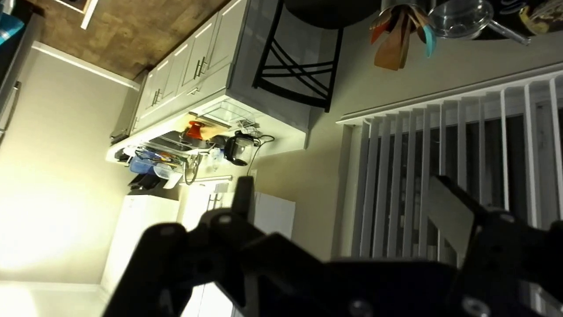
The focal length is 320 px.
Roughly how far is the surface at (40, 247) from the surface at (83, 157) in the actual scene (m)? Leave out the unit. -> 1.09
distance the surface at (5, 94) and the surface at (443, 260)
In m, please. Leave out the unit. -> 3.82
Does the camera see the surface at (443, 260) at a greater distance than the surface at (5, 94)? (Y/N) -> N
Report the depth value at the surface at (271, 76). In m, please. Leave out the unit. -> 1.77
